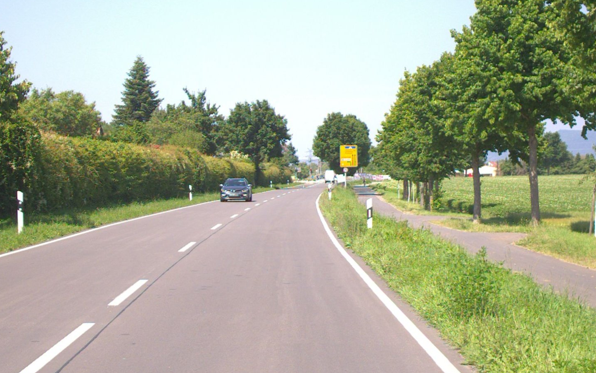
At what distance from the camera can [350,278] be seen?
69.3 feet

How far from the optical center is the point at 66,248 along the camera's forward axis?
2897cm

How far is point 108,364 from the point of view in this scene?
37.8 ft

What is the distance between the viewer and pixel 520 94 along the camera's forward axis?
5358 cm

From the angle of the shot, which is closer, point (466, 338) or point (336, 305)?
point (466, 338)

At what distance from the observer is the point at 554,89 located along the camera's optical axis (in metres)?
53.0

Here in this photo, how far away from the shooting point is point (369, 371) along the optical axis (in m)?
11.2

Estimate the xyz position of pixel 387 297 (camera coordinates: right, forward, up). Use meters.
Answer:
(1.15, 18.06, -1.40)

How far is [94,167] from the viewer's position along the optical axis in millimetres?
51944

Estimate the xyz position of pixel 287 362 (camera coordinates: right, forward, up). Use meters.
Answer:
(-0.09, 11.68, -1.45)

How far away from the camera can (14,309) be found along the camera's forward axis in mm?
16225

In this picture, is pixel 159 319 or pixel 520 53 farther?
pixel 520 53

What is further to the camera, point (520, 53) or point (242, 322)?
point (520, 53)

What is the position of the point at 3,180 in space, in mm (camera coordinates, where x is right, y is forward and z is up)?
(-8827, 42297, 178)

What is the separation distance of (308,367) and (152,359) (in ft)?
4.48

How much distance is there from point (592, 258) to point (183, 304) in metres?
20.4

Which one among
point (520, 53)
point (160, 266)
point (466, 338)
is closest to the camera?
point (466, 338)

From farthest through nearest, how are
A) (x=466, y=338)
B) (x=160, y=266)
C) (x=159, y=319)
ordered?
1. (x=160, y=266)
2. (x=159, y=319)
3. (x=466, y=338)

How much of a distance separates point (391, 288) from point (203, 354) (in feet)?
24.3

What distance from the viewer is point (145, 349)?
1256 centimetres

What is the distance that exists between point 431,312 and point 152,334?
3456 millimetres

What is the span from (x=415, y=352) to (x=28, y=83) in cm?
2790

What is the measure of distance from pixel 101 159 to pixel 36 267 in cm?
3133
